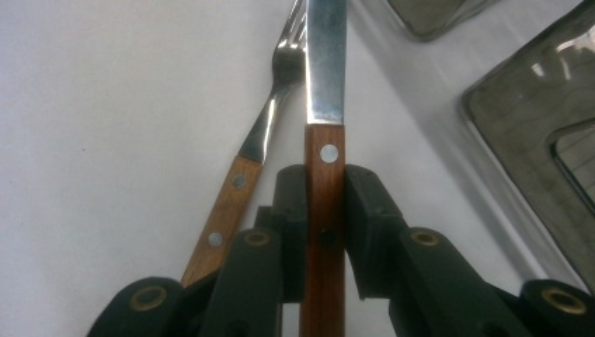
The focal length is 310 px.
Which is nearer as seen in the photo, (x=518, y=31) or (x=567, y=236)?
(x=567, y=236)

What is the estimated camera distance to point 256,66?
15.7 cm

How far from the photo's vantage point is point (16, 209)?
14.4cm

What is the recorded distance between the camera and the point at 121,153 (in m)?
0.15

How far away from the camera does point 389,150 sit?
0.499ft

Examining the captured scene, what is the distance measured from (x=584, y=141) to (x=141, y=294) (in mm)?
198

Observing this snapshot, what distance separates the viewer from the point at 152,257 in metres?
0.14

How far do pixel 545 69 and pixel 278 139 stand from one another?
0.354ft

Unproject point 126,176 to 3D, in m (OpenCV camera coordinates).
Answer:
(-0.083, 0.004, 0.148)

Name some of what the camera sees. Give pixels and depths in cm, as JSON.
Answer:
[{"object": "wooden-handled knife", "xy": [324, 106], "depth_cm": 8.5}, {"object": "wooden-handled fork", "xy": [256, 141], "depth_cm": 14.3}]

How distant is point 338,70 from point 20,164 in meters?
0.16

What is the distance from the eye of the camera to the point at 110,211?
0.477ft

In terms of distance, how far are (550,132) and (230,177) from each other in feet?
0.42

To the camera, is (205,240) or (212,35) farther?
(212,35)

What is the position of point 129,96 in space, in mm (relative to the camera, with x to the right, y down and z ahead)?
(-85, -37, 154)

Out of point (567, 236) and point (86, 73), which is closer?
point (567, 236)

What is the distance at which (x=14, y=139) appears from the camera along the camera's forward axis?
149 millimetres

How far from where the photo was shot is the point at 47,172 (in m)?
0.15
